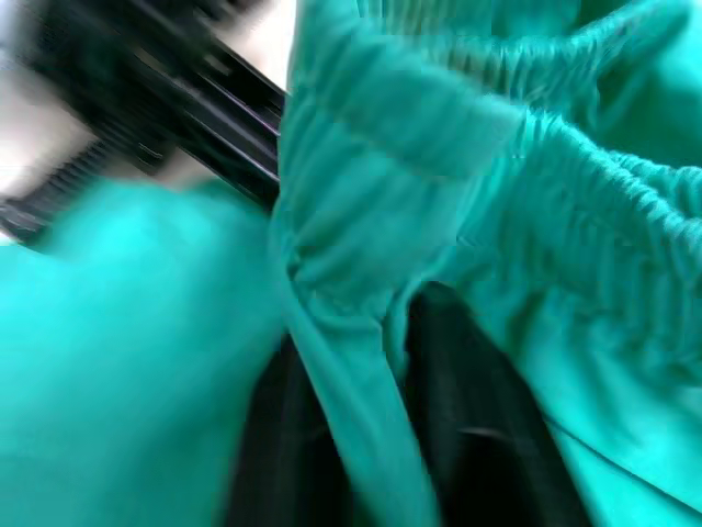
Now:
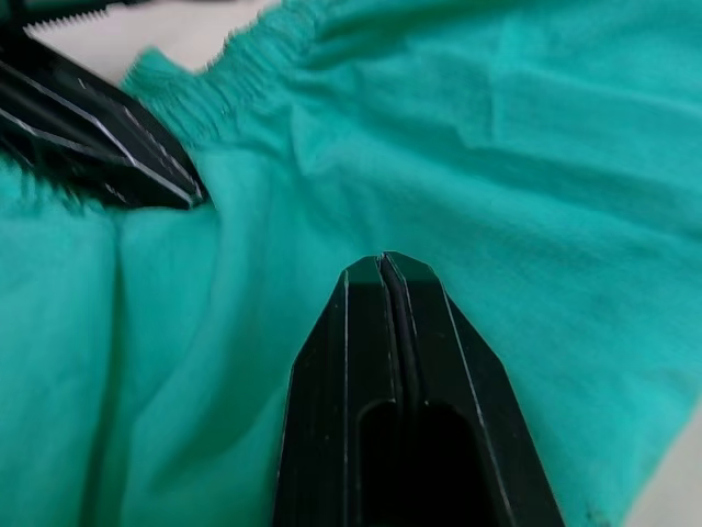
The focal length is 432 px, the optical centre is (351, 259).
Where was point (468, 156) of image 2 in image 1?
out of view
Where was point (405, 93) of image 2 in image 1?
out of view
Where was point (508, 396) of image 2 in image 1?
on the gripper
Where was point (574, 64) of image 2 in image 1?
out of view
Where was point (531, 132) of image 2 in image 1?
out of view
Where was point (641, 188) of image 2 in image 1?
out of view
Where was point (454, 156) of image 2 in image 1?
out of view
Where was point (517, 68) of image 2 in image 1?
out of view
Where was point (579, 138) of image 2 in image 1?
out of view
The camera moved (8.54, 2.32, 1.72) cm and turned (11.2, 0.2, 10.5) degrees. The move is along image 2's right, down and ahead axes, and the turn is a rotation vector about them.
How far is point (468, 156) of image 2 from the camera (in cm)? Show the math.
In image 1: out of view, so can't triangulate
Depth ~ 10.5 cm
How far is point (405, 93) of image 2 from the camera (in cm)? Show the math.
In image 1: out of view, so can't triangulate
Depth ~ 11.4 cm
